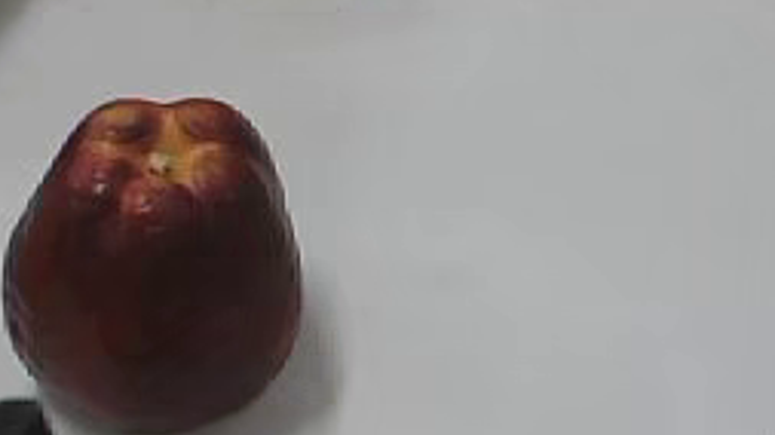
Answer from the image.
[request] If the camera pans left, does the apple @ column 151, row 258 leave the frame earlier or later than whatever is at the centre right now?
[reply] later
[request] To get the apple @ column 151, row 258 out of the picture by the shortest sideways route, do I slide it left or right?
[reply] left
